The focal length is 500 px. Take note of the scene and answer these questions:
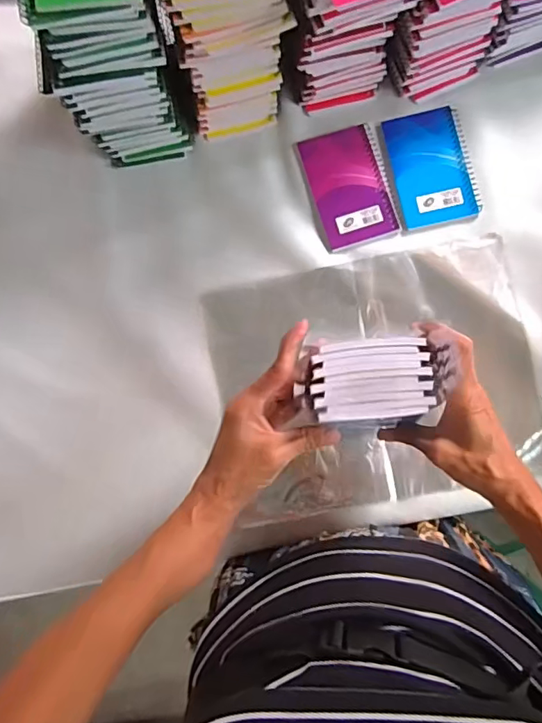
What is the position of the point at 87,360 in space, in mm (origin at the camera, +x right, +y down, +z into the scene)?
(-196, -3, 561)

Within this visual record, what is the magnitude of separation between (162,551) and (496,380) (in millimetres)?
357

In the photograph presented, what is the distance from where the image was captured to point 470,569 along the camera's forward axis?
1.315 feet

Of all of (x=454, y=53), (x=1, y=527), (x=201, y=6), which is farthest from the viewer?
(x=1, y=527)

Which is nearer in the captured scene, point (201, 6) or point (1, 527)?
point (201, 6)

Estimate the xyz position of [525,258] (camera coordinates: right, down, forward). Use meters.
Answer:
(0.279, -0.112, 0.515)

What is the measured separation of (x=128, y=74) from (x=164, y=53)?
42 millimetres

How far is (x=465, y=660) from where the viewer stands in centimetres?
33.6

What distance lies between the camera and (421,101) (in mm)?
546

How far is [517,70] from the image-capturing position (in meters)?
0.530

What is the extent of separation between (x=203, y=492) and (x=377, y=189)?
1.211 ft

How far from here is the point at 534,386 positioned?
0.502m

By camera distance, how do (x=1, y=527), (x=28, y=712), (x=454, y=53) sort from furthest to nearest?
(x=1, y=527) → (x=454, y=53) → (x=28, y=712)

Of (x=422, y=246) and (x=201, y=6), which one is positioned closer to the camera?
(x=201, y=6)

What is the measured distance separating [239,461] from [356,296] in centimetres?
23.7

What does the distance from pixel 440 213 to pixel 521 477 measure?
303 mm

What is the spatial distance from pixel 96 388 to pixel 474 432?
1.282 ft

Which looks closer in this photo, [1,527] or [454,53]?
[454,53]

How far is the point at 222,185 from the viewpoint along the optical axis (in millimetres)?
568

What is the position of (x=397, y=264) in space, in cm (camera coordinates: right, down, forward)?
(13.9, -10.6, 52.7)

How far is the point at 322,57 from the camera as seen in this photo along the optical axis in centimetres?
46.5

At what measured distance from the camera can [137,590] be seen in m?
0.371

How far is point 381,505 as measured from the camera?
515mm
